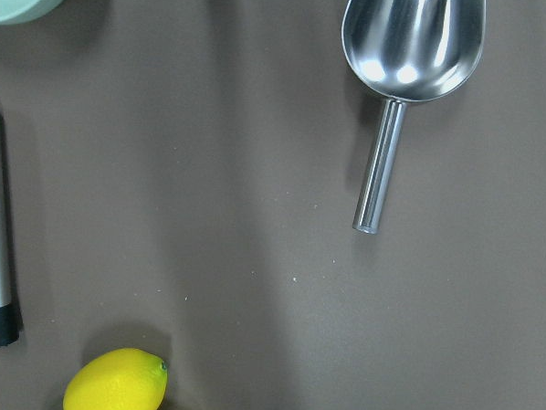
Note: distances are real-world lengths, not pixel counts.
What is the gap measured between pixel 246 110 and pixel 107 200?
0.147 m

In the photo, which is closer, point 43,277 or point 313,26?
point 313,26

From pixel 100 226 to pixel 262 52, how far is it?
206 mm

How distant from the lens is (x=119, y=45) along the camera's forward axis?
13.95 inches

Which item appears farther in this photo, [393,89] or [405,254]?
[405,254]

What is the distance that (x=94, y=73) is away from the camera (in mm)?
359

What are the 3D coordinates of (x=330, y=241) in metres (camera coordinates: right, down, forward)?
(0.050, 0.031, 0.362)

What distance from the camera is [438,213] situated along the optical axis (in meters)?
0.351

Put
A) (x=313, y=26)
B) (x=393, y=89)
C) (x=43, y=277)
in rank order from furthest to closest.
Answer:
1. (x=43, y=277)
2. (x=313, y=26)
3. (x=393, y=89)

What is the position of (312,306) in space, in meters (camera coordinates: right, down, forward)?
(0.035, 0.089, 0.371)

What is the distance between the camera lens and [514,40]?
1.075 ft

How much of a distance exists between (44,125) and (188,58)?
140 millimetres

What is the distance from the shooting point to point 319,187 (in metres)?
0.357

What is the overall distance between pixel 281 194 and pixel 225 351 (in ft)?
0.495

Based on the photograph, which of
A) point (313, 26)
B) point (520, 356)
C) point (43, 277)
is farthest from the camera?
point (43, 277)

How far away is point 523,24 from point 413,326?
0.861 ft

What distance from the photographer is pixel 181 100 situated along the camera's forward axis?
0.356 meters

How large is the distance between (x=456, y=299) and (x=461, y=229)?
0.060 metres

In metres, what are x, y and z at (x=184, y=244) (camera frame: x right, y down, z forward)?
(-0.077, 0.034, 0.373)

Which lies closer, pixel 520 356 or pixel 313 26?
pixel 313 26

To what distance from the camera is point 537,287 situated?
1.157 ft

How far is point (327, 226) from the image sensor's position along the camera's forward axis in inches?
14.19

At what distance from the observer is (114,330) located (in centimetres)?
39.0
